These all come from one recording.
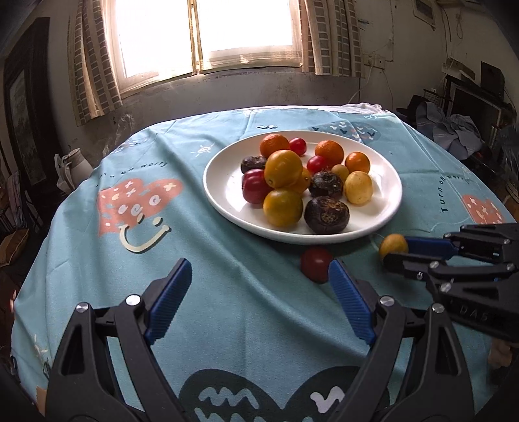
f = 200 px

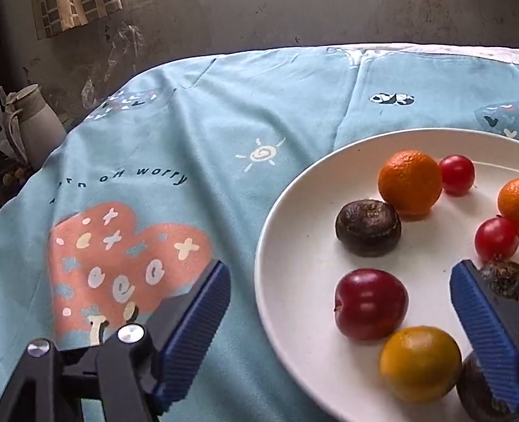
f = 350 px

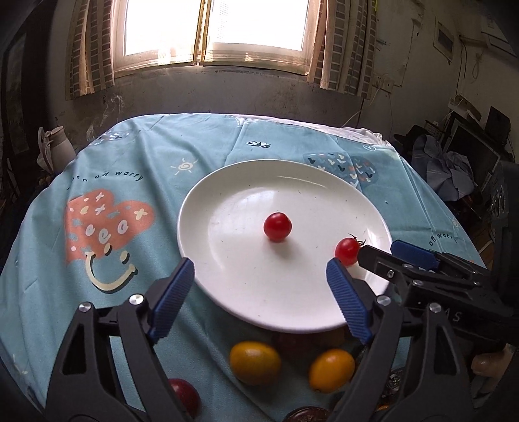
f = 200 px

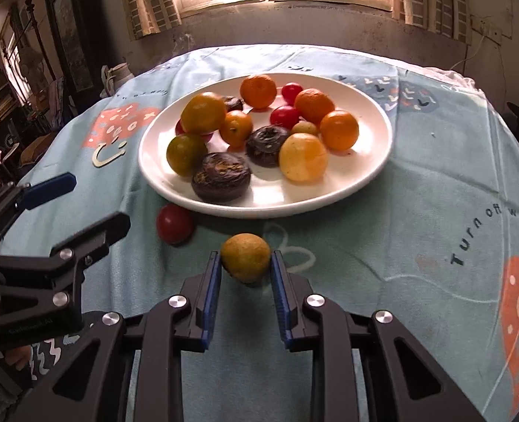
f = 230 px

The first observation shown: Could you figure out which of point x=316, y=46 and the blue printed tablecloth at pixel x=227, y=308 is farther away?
It would be point x=316, y=46.
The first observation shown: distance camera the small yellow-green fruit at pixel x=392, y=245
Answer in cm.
About 13.8 cm from the camera.
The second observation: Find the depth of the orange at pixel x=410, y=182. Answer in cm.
The orange at pixel x=410, y=182 sits about 22.0 cm away.
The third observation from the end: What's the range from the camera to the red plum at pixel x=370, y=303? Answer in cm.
16.3 cm or so.
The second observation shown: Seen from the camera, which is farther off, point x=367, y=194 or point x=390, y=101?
It would be point x=390, y=101.
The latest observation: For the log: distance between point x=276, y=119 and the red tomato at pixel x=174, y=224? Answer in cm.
14.0 cm or so.
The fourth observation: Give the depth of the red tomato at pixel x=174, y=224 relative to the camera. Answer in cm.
15.5 cm, roughly.
